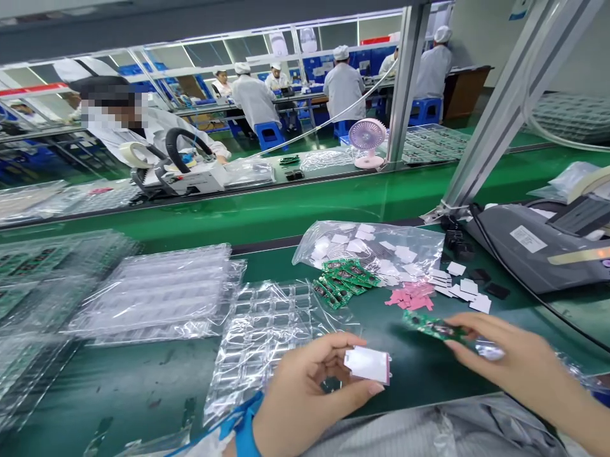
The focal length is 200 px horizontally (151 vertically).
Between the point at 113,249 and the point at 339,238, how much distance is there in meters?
0.512

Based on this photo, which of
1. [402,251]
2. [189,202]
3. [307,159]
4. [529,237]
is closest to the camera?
[529,237]

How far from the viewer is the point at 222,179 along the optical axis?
799 mm

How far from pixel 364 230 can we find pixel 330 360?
13.49 inches

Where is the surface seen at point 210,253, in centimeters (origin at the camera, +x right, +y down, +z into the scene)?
(-19.2, 6.9, 44.8)

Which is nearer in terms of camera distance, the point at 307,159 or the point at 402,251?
the point at 402,251

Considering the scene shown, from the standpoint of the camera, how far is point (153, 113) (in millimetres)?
1087

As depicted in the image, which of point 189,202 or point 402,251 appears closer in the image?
point 402,251

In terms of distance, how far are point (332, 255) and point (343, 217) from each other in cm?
53.5

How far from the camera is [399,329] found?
11.67 inches

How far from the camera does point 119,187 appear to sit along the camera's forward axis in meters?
1.040

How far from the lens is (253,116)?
292.2 centimetres

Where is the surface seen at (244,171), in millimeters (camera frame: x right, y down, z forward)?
(-248, -320, 884)

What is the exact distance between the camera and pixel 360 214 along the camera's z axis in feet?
3.039

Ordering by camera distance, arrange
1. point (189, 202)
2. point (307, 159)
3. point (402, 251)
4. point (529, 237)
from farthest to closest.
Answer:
1. point (307, 159)
2. point (189, 202)
3. point (402, 251)
4. point (529, 237)

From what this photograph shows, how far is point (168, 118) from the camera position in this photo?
1.108m

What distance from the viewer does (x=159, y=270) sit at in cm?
43.4

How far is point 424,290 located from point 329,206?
0.624 meters

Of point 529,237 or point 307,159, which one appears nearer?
point 529,237

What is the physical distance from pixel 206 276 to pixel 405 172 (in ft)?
2.479

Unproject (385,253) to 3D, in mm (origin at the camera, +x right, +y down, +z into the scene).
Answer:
(163, 66, 386)

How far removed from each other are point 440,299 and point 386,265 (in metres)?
0.113

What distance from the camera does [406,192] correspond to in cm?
77.9
